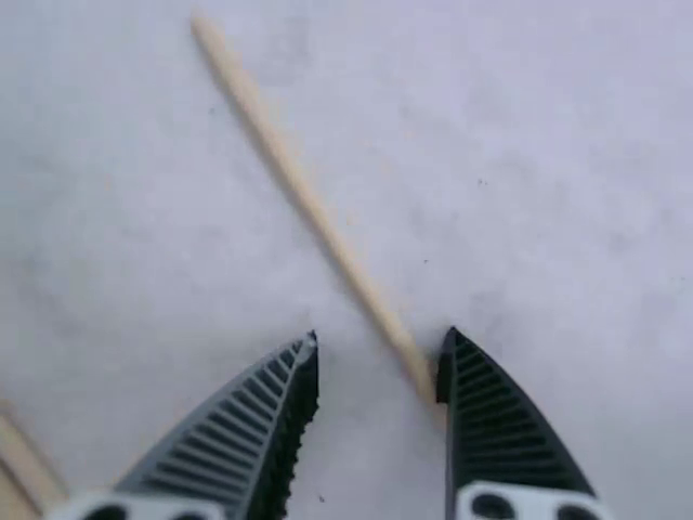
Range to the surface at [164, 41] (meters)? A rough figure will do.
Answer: Approximately 0.12 metres.
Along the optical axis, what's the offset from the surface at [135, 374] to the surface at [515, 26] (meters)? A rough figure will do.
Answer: Estimated -0.03 metres.
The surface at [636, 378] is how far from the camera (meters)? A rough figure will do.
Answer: Roughly 0.14 metres from the viewpoint.
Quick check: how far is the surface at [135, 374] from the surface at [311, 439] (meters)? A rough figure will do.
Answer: Around 0.06 metres, point to point.
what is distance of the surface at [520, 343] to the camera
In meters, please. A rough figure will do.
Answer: Roughly 0.14 metres.
